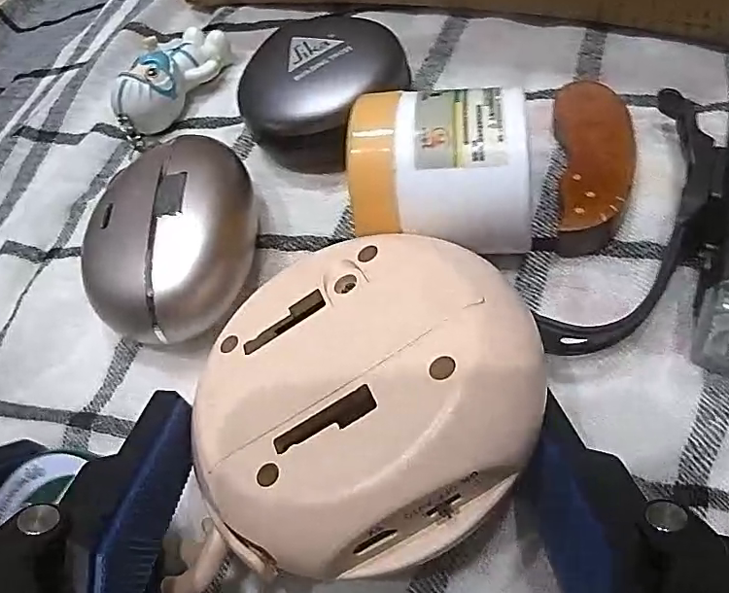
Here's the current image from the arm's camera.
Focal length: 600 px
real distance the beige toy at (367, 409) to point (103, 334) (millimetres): 98
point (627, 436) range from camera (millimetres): 116
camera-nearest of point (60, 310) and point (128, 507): point (128, 507)
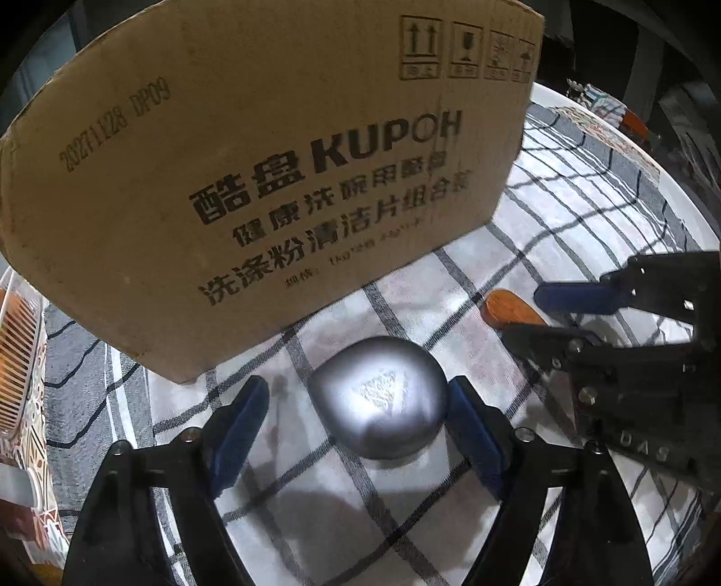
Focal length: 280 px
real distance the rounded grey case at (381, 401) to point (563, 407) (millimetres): 103
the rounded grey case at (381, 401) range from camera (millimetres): 100
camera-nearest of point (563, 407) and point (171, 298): point (171, 298)
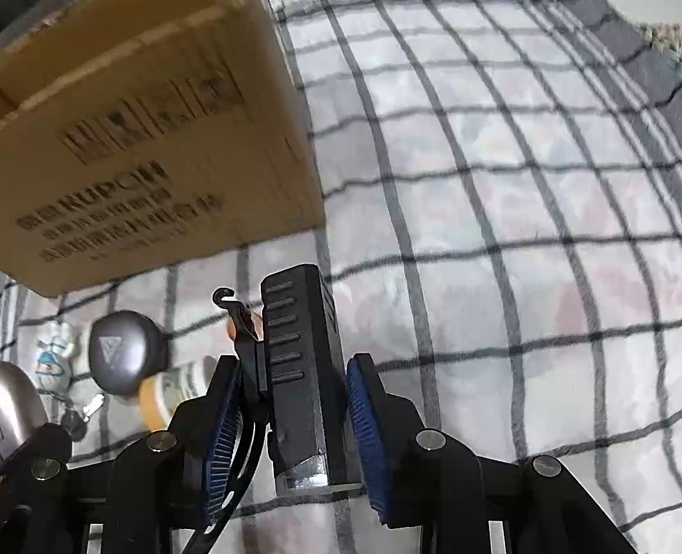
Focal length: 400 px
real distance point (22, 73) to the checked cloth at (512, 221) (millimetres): 367
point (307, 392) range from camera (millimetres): 95
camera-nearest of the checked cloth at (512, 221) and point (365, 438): point (365, 438)
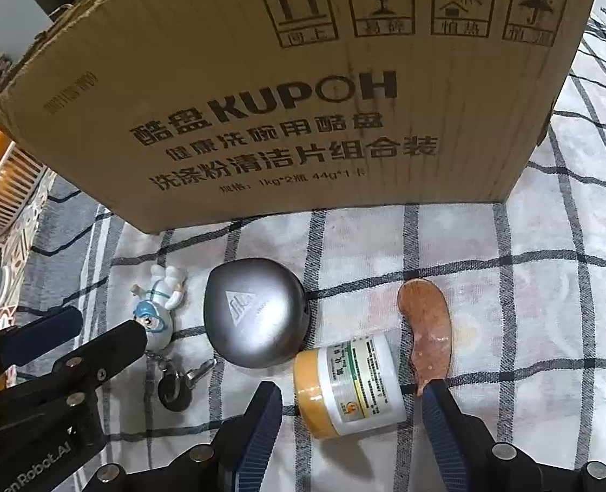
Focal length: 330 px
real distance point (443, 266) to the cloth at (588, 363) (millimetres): 95
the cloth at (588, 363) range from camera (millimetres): 114
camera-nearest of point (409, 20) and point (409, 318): point (409, 20)
